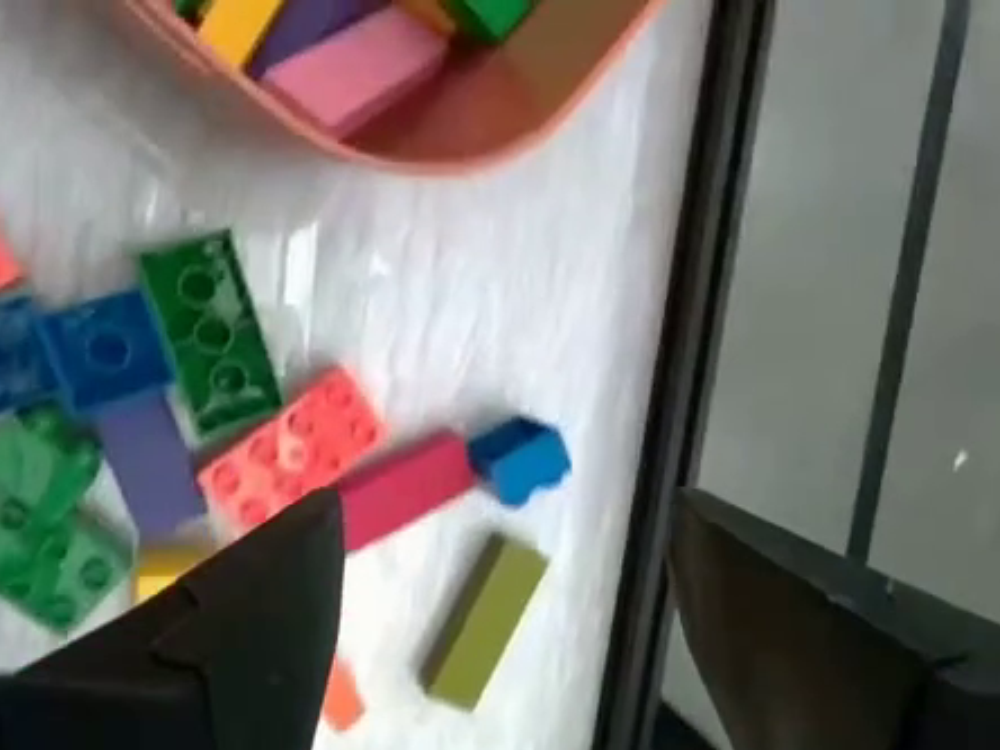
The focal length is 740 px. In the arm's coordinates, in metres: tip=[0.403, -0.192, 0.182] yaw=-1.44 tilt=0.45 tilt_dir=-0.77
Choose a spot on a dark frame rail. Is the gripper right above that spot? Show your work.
Dark frame rail: at (688, 338)
Spot straight below the gripper: (293, 421)
Gap right in the image: about 0.172 m
Gap up in the image: about 0.030 m
Image right, in the arm's axes = (cos(yaw), sin(yaw)) = (cos(-1.44), sin(-1.44)) = (0.130, -0.991)
Image up, in the arm's axes = (-sin(yaw), cos(yaw)) = (0.991, 0.130)
Move = gap right * image right + gap up * image up = 0.172 * (0.130, -0.991) + 0.030 * (0.991, 0.130) = (0.052, -0.167) m
New position = tip + move = (0.403, -0.192) + (0.052, -0.167) = (0.455, -0.359) m
Length of the move = sqrt(0.052^2 + (-0.167)^2) = 0.175 m
Lined up (within 0.02 m)? 0.175 >= 0.02, so no
